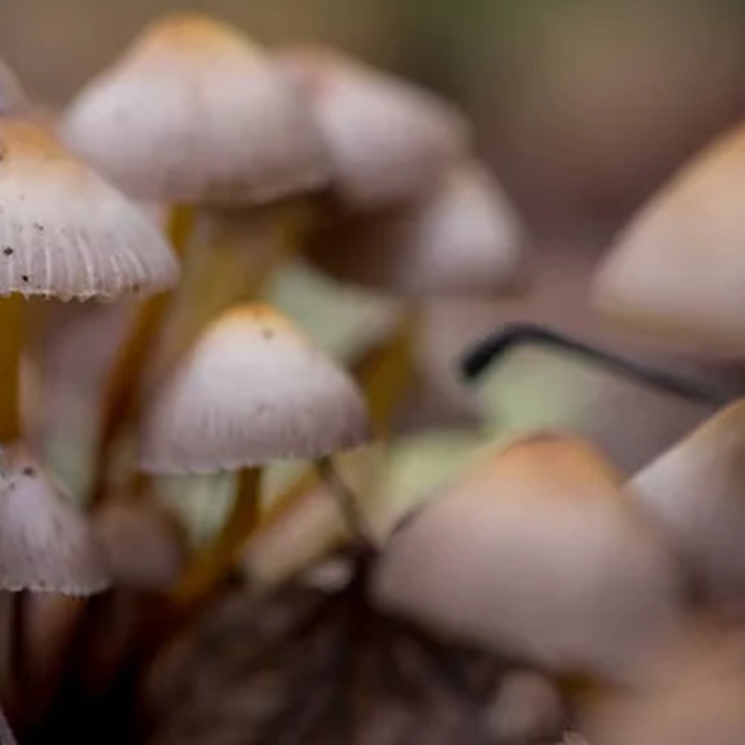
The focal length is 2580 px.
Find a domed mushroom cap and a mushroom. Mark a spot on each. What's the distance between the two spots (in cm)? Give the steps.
Domed mushroom cap: pixel (3, 222), depth ~ 17.9 cm
Mushroom: pixel (191, 155), depth ~ 19.5 cm
Difference across the image ~ 1.5 cm
Depth difference = 19.5 - 17.9 = 1.6 cm
Distance = sqrt(difference across the image**2 + depth difference**2) = sqrt(1.5**2 + 1.6**2) = 2.2 cm
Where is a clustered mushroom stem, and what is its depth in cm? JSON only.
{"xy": [135, 356], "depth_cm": 21.0}
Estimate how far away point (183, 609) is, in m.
0.205
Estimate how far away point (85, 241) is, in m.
0.180
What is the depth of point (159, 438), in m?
0.188
